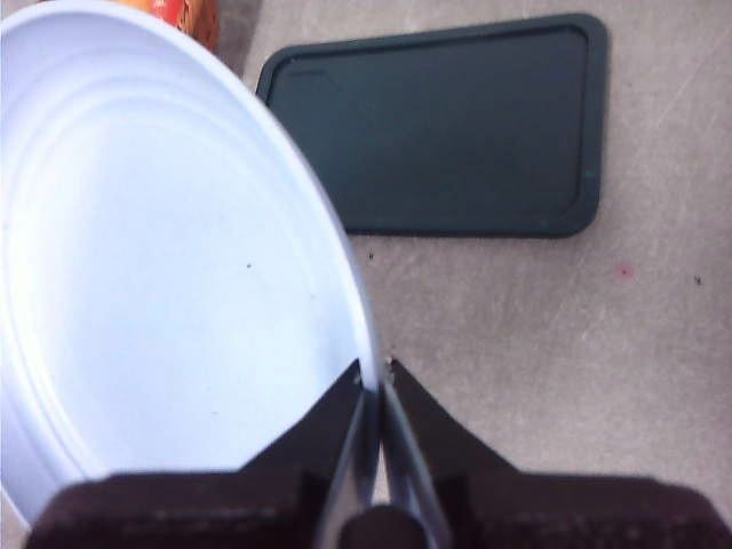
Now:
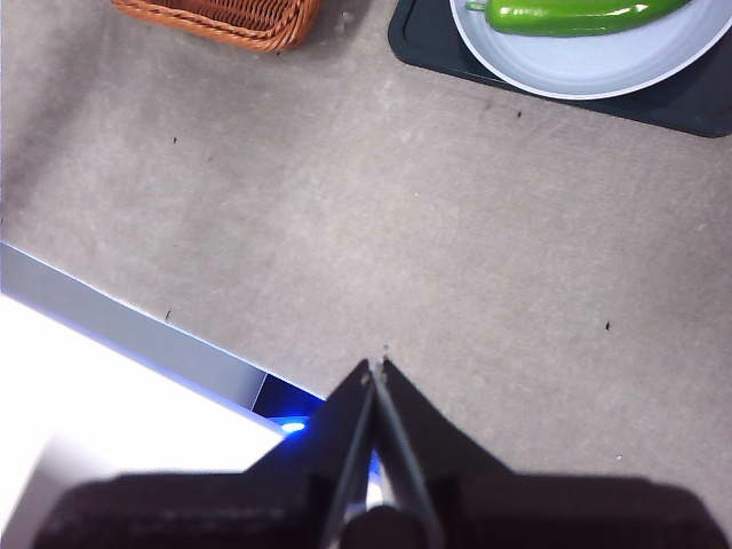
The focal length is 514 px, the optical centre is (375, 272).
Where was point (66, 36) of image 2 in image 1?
out of view
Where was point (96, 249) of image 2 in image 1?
out of view
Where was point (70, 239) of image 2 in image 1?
out of view
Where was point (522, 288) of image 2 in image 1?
hidden
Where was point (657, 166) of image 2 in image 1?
[518, 280]
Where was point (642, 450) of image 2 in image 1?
out of view
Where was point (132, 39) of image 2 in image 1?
out of view
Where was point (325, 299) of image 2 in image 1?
hidden
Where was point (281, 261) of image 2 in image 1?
hidden
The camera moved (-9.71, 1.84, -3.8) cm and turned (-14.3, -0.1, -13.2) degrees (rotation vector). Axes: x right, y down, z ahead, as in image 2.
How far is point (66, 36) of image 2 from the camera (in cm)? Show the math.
Same point in image 1: out of view, so can't triangulate
Depth ~ 52.6 cm
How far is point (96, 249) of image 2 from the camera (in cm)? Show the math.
Same point in image 1: out of view, so can't triangulate
Depth ~ 47.5 cm
